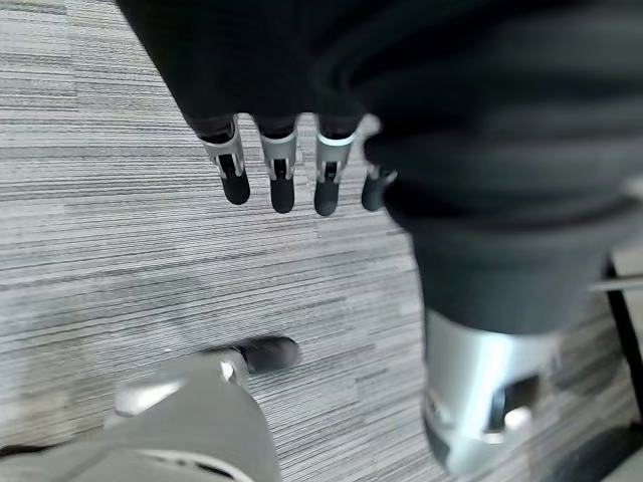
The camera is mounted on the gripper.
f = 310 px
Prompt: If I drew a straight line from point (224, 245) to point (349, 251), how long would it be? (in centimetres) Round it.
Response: That's roughly 27 centimetres.

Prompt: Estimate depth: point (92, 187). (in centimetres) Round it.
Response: Roughly 54 centimetres from the viewpoint.

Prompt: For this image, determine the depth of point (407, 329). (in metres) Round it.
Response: I'd estimate 0.75 metres.

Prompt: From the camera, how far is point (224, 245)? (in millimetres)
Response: Depth: 608 millimetres.

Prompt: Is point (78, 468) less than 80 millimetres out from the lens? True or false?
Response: False.

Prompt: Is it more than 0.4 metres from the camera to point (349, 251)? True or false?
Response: True.

